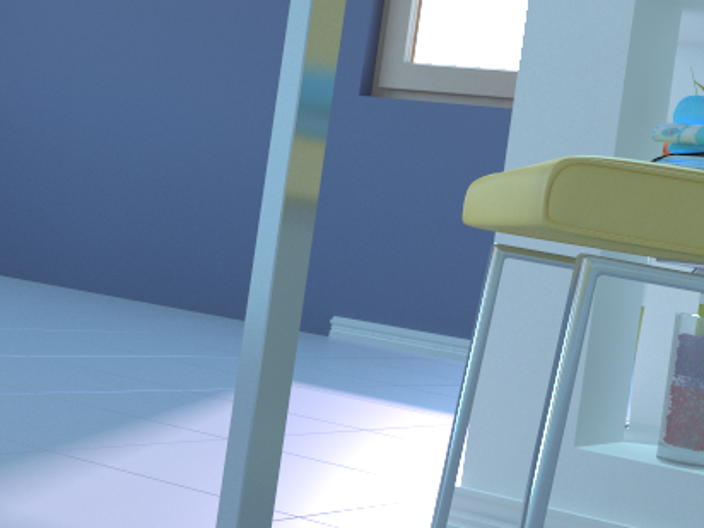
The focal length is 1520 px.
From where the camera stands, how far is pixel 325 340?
4.29 m

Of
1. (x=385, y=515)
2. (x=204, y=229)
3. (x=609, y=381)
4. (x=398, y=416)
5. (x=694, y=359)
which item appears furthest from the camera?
(x=204, y=229)

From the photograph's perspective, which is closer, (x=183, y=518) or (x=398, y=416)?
(x=183, y=518)

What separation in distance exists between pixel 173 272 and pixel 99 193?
16.3 inches

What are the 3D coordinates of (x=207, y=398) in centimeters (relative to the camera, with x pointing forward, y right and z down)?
(263, -25, 23)

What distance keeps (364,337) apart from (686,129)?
135 inches

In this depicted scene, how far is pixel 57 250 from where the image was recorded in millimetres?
5092

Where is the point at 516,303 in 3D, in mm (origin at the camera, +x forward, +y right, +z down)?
(1636, 179, 42)

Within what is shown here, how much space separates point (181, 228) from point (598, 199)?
4077 millimetres

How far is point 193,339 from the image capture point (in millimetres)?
3775

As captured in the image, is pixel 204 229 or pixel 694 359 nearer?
pixel 694 359

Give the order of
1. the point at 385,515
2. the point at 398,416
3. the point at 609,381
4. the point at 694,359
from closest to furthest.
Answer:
the point at 694,359, the point at 609,381, the point at 385,515, the point at 398,416

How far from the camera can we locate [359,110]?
14.6 ft

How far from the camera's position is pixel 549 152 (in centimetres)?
162

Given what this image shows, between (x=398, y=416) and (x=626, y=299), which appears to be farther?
(x=398, y=416)

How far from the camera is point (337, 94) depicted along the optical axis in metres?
4.49

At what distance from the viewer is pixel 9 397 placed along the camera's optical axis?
2342 millimetres

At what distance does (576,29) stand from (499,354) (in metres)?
0.36

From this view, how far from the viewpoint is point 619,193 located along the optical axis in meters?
0.77

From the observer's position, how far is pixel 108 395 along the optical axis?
2511mm

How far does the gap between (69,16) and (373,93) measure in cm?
124

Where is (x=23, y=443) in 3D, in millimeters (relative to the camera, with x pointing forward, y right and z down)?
(1946, -411, 224)

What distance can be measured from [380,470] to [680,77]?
26.5 inches
